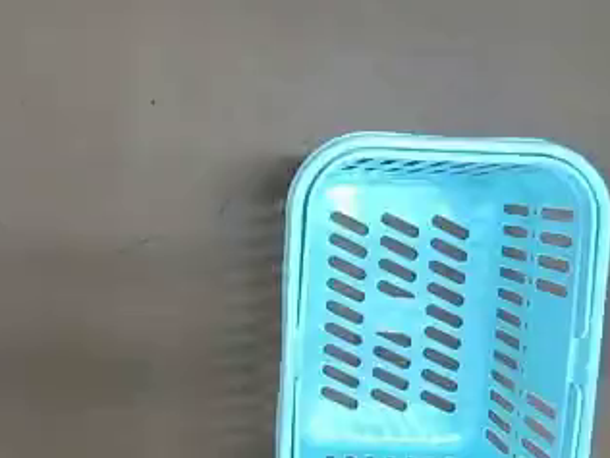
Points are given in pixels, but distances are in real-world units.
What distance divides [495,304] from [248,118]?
24.9cm

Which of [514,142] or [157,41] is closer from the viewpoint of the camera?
[514,142]

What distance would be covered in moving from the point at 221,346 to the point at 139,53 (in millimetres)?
245

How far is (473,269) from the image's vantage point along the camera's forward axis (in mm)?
624

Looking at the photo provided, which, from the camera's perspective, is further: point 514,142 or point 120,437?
point 120,437

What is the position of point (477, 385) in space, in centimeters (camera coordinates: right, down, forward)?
(14.3, 13.1, 63.0)

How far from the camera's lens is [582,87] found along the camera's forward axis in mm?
622

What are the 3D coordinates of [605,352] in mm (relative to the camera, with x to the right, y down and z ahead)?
(249, 104, 640)

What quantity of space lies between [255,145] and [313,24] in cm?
10.6

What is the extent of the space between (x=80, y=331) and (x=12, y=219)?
0.348 feet

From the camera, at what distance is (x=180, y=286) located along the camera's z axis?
604 millimetres

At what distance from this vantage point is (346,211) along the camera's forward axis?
612 millimetres

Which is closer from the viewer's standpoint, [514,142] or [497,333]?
[514,142]

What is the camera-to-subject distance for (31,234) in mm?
590

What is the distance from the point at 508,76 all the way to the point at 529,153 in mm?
176

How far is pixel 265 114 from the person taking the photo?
1.973 feet

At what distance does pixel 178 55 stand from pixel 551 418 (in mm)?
385

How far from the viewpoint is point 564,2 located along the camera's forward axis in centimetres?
61.6

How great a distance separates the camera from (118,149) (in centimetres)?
59.3

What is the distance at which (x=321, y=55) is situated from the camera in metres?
0.602

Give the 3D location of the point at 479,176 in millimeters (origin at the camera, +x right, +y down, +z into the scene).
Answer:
(132, -39, 588)
